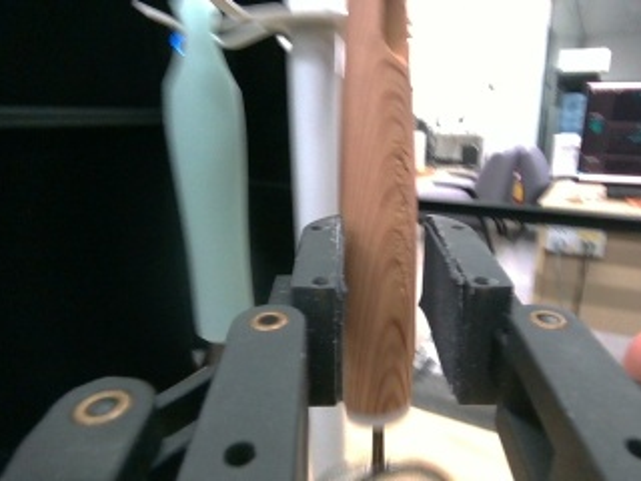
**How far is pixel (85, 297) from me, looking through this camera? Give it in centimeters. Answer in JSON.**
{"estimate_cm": 119}

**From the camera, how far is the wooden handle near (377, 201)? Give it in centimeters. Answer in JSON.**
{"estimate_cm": 10}

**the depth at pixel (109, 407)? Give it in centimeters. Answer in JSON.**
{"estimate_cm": 6}

